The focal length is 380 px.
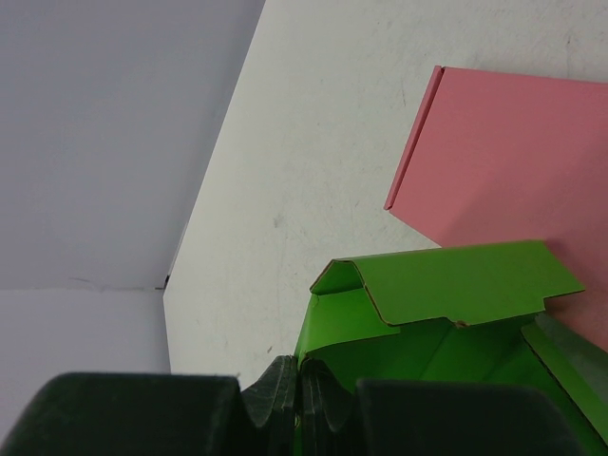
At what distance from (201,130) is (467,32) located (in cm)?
48.4

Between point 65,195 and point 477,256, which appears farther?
point 65,195

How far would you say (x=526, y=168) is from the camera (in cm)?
14.5

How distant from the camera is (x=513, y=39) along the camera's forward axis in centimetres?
18.3

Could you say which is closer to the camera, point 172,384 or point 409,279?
point 172,384

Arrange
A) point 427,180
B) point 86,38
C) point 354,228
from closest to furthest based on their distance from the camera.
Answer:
point 427,180
point 354,228
point 86,38

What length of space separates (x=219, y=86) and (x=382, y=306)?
54.3cm

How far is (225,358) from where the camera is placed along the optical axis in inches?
19.00

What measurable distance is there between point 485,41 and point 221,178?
429mm

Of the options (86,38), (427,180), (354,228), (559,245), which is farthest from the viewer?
(86,38)

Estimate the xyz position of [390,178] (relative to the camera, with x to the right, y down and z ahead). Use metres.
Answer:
(0.059, -0.032, 0.249)

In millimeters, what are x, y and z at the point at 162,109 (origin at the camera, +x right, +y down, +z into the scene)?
(-211, -177, 564)

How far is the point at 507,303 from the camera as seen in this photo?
111 mm

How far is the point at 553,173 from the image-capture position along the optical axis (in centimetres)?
13.7

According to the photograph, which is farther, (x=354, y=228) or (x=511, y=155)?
(x=354, y=228)

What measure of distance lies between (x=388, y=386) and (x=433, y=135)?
17.4 cm

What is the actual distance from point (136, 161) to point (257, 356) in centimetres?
39.6

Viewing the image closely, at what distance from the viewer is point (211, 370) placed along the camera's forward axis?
52.6cm

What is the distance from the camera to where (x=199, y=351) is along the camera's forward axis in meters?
0.580

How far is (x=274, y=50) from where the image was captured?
44.1 cm

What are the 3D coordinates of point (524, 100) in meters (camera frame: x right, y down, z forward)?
(0.089, -0.051, 0.148)

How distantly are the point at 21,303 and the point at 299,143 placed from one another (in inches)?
27.14

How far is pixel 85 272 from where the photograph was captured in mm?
755
